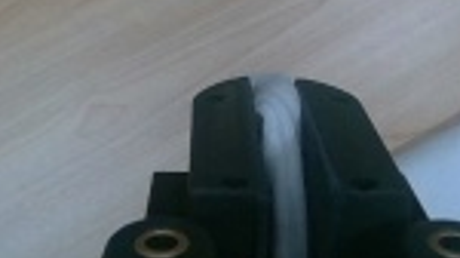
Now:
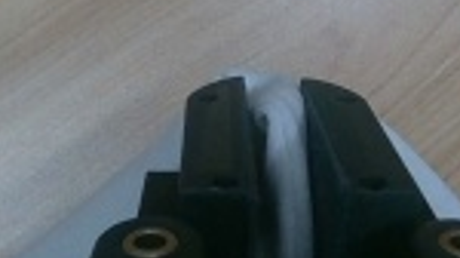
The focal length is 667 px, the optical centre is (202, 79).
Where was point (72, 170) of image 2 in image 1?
[394, 96]
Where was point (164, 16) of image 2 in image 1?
[449, 8]
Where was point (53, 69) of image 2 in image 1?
[378, 33]
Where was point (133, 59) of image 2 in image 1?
[430, 32]
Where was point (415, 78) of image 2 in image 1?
out of view
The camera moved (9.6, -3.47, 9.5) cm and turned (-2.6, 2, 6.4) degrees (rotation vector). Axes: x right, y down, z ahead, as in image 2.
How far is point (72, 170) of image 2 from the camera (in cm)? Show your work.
Same point in image 1: (394, 96)
Lens distortion: small
Corrected for the turn = (394, 96) rotated by (2.6, -2, -6.4) degrees = (368, 46)
Shift in x = 368 - 72 = 296 px
Pixels from centre = 368 - 202 = 166 px
Depth = (focal length * move right - pixels from centre * move ahead) / shift = (667 * 9.6 - 166 * 9.5) / 296 = (6403.2 - 1577) / 296 = 4826.2 / 296 = 16.3 cm
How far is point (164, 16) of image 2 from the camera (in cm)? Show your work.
Same point in image 1: (449, 8)
Lens distortion: small
Corrected for the turn = (449, 8) rotated by (2.6, -2, -6.4) degrees = (413, -47)
Shift in x = 413 - 164 = 249 px
Pixels from centre = 413 - 202 = 211 px
Depth = (focal length * move right - pixels from centre * move ahead) / shift = (667 * 9.6 - 211 * 9.5) / 249 = (6403.2 - 2004.5) / 249 = 4398.7 / 249 = 17.7 cm
